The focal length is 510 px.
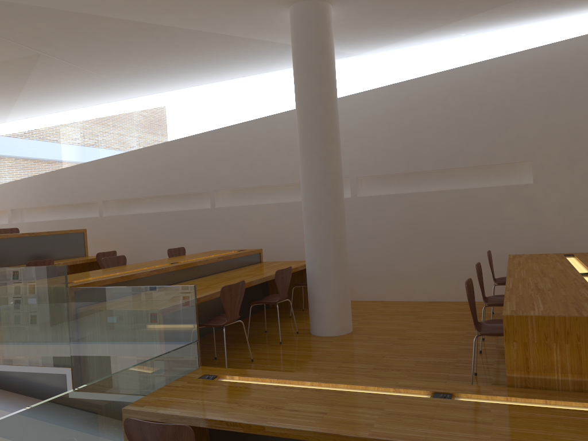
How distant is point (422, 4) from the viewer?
16.8 feet

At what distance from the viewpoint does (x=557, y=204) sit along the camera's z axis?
5.81m

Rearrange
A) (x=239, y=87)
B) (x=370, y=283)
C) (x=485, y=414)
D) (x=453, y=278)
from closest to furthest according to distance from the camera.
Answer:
(x=485, y=414)
(x=453, y=278)
(x=370, y=283)
(x=239, y=87)

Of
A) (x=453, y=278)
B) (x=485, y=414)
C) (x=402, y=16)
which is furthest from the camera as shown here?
(x=453, y=278)

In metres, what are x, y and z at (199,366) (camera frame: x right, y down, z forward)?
(-0.64, 0.98, 3.43)

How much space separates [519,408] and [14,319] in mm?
3599

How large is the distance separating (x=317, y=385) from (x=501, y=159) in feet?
13.8

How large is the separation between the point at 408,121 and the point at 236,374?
4.34 meters

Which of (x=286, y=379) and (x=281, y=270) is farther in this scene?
(x=281, y=270)

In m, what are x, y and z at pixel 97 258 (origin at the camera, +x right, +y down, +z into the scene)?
(-2.68, 0.51, 6.97)

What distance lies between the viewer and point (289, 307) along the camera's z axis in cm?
662

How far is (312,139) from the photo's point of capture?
4.94 metres

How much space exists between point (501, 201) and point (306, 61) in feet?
9.53

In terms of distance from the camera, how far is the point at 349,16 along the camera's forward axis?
17.7ft

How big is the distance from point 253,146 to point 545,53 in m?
3.87

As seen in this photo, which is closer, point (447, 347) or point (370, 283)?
point (447, 347)

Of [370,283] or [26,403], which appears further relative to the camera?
[370,283]

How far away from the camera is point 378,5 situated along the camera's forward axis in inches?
201

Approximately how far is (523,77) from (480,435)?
493 cm

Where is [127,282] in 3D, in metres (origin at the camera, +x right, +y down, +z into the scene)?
(-1.44, 0.54, 4.40)

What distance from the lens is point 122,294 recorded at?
3621mm

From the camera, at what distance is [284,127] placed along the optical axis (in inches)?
281

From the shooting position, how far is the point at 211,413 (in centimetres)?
258
